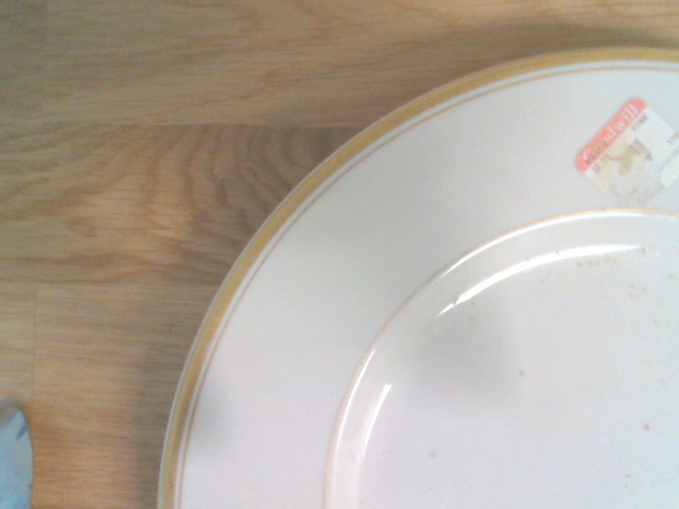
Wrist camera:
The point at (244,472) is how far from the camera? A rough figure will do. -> Approx. 7 in
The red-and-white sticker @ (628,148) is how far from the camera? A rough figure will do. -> Approx. 7 in
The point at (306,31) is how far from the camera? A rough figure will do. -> Approx. 8 in
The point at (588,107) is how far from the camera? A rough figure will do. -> Approx. 7 in
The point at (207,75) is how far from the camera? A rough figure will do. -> Approx. 8 in
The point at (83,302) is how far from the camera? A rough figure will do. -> Approx. 8 in
